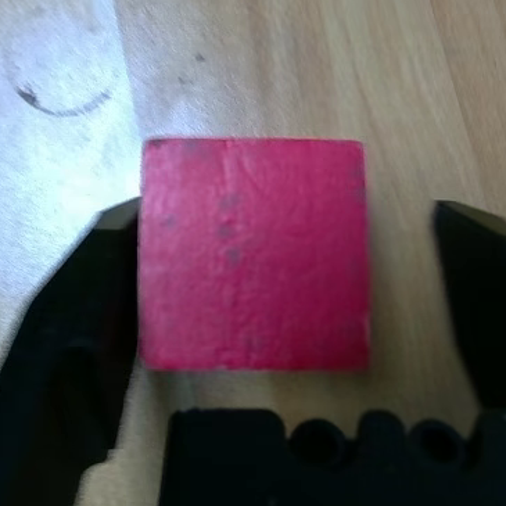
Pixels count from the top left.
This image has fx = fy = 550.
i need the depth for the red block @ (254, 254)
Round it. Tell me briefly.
The depth of the red block @ (254, 254) is 10 centimetres.
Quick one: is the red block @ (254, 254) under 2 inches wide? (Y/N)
Y
